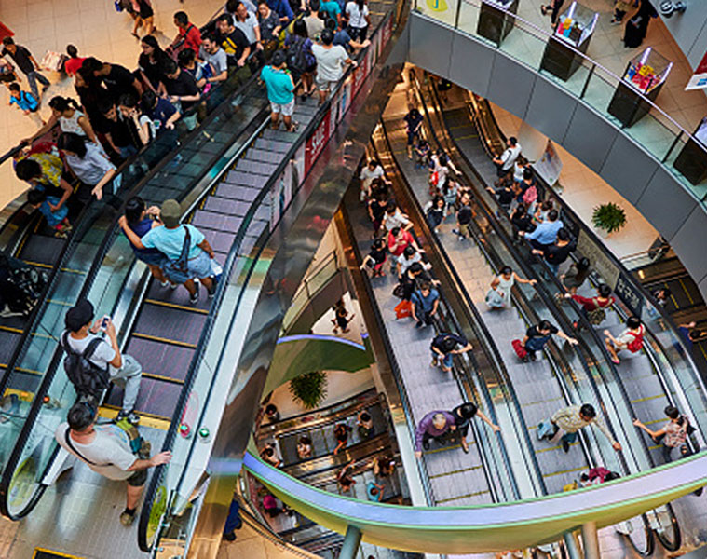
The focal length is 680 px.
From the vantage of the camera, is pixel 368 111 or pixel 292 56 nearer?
pixel 292 56

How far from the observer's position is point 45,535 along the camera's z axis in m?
5.78

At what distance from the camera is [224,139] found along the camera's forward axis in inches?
363

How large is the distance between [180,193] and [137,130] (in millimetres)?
878

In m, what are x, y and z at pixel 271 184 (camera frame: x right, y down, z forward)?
(-0.93, -1.08, 7.80)

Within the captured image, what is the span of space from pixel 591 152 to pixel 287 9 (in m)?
6.21

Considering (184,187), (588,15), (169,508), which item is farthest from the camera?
(588,15)

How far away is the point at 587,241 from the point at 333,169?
5533 millimetres

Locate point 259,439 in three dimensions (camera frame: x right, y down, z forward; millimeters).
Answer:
(-1917, 3255, 13953)

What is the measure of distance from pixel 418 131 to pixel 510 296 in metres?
5.06

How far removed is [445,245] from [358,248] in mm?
1649

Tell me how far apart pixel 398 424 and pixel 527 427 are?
6.43ft

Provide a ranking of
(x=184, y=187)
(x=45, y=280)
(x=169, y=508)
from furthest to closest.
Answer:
(x=184, y=187), (x=45, y=280), (x=169, y=508)

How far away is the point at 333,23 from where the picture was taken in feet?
29.9

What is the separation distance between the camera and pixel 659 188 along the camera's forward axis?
11.8m

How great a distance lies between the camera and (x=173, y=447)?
5766 millimetres

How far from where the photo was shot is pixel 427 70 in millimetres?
14688

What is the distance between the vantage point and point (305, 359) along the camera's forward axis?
542 inches

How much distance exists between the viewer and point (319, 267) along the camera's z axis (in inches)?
531

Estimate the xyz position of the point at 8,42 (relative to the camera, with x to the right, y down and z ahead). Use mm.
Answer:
(-6538, -4497, 12992)

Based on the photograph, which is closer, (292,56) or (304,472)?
(292,56)

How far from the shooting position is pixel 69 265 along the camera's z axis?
6.68 metres

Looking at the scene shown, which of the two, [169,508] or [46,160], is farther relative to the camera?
[46,160]
